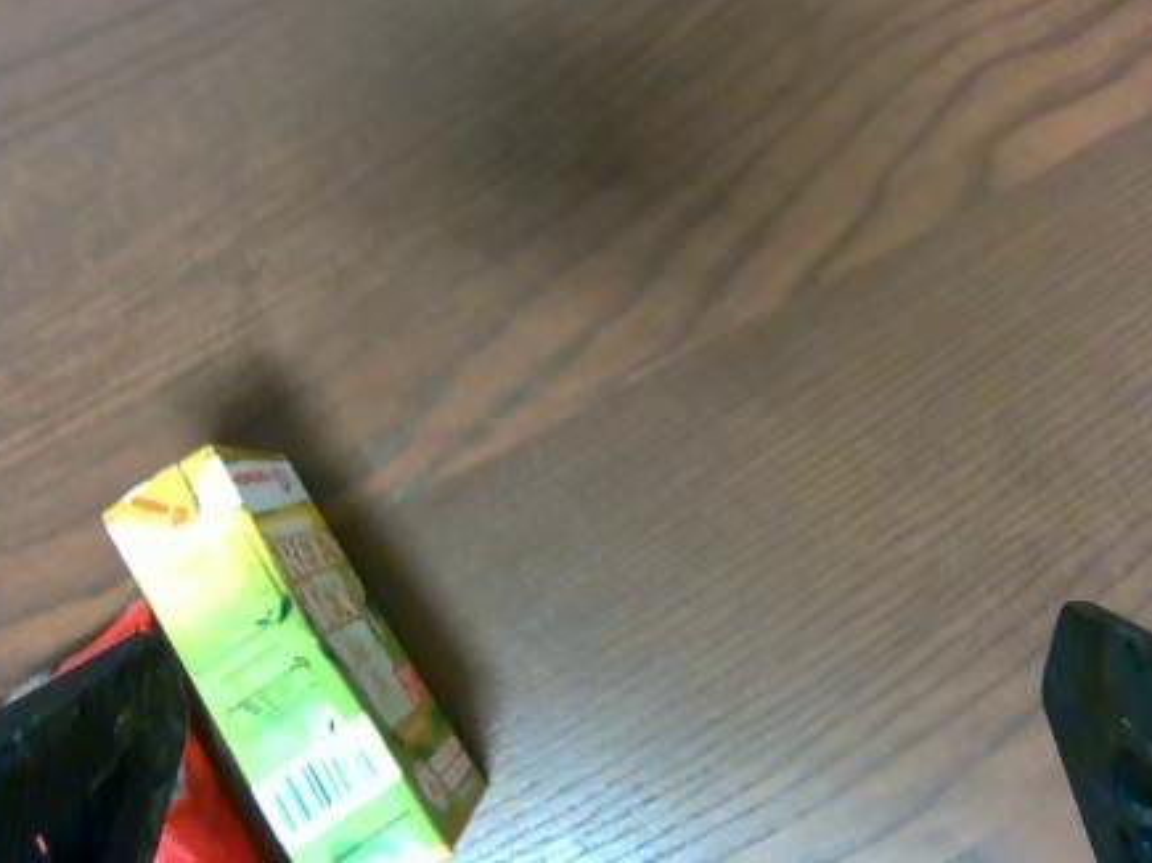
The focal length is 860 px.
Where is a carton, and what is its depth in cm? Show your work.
Location: (364, 779)
Edges: (214, 719), (379, 618)
Size in the image = √((379 − 214)² + (719 − 618)²) = 193 px
Physical size ≈ 5.6 cm
Depth = focal length × physical size / size in the image = 860 × 5.6 / 193 = 25.0 cm
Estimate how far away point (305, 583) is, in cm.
25.0
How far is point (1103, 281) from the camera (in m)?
0.293
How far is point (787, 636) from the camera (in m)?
0.281
